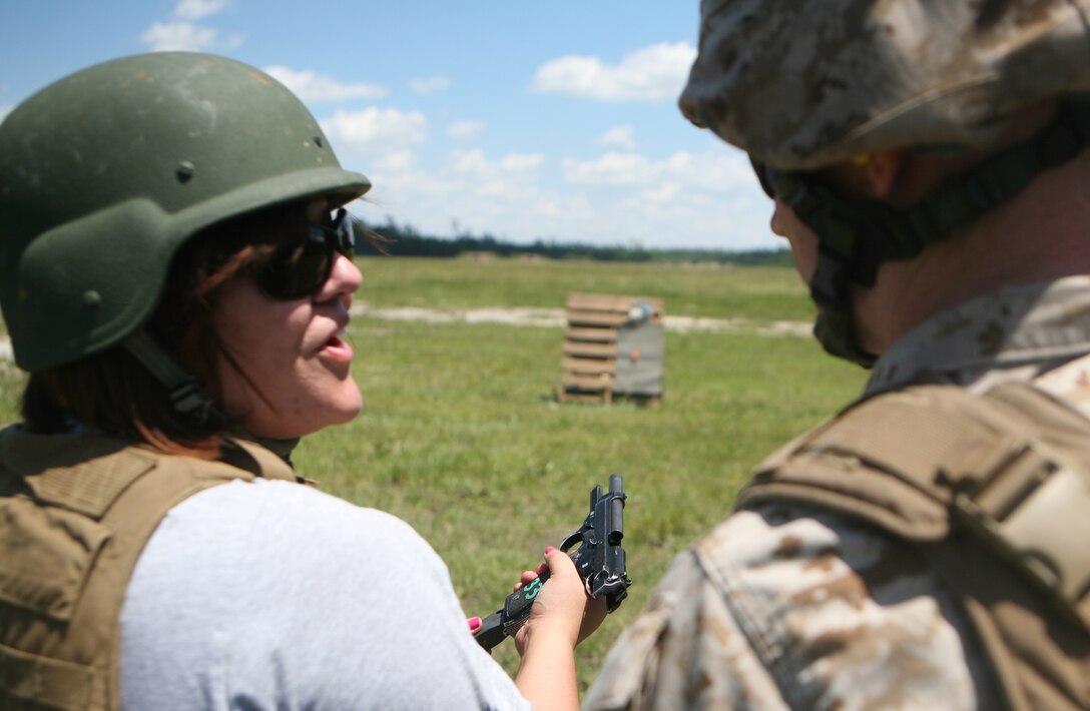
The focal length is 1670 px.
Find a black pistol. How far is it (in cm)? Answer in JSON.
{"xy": [585, 559], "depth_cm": 134.1}
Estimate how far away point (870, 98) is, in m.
1.14
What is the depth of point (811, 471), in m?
1.12
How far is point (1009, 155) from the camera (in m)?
1.14
